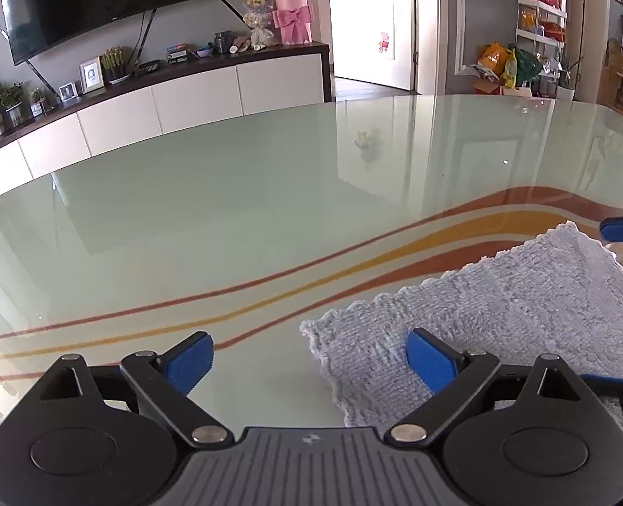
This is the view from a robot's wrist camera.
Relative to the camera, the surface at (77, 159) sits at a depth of 50.3 in.
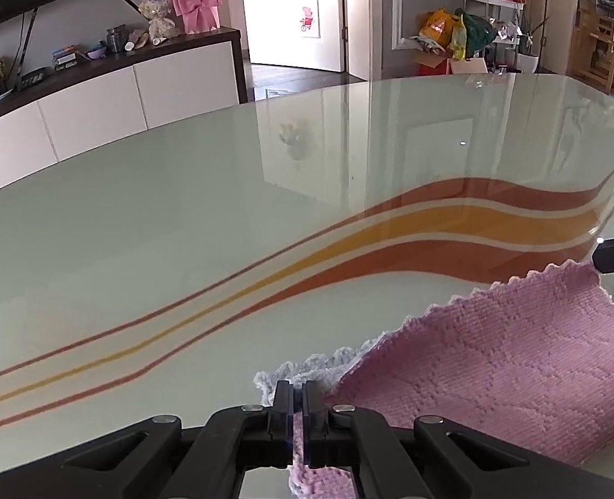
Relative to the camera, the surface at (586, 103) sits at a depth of 23.8 in.
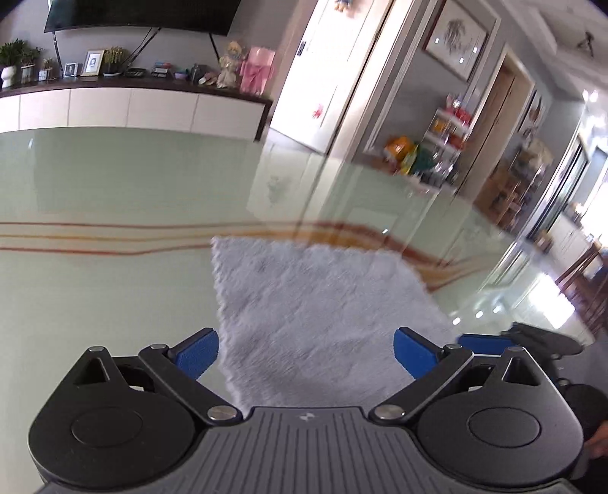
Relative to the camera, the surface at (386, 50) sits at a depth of 68.1 in.
